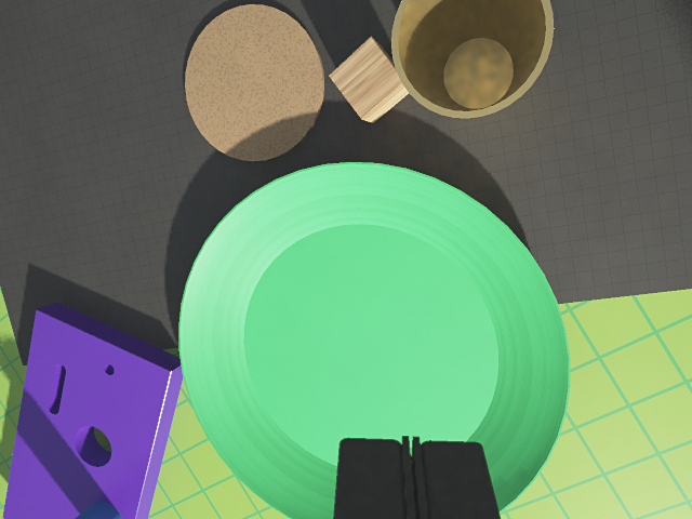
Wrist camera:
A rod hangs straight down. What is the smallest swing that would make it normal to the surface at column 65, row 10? ~0°.
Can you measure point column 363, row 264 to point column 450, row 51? ~0.144 metres.
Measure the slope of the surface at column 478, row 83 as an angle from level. ~0°.
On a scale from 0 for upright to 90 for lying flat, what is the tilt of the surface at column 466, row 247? ~63°.
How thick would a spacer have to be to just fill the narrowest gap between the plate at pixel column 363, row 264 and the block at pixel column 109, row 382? ~0.012 metres.
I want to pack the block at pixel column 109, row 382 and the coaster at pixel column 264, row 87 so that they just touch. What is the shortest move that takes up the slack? ~0.165 metres.
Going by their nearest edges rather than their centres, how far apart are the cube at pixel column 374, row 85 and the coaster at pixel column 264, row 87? ~0.013 metres.
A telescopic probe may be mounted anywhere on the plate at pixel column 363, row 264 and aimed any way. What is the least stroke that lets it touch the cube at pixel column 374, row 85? ~0.025 metres.
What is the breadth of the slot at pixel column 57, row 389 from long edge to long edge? ~0.011 metres.
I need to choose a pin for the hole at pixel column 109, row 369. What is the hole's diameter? ~0.009 metres.
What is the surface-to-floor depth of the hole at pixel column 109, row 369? ~0.005 metres.
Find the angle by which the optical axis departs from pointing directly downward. ~19°.
